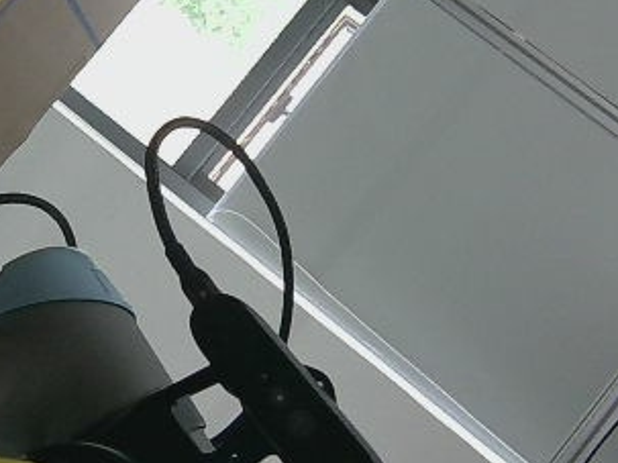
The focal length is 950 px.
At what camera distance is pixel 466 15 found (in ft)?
4.710

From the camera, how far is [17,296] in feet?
1.439

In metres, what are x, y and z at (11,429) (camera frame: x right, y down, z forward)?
(-0.111, 0.075, 0.349)

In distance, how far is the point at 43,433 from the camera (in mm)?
350

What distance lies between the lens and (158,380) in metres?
0.408

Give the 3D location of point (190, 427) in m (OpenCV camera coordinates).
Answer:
(-0.045, 0.074, 0.362)

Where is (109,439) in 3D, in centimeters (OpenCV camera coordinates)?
(-7.4, 7.8, 35.1)

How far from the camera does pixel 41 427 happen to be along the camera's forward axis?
35.3cm

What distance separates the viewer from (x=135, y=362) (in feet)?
1.337

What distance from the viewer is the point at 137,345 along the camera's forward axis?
16.75 inches

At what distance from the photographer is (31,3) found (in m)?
1.081

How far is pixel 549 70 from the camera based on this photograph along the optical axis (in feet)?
4.727
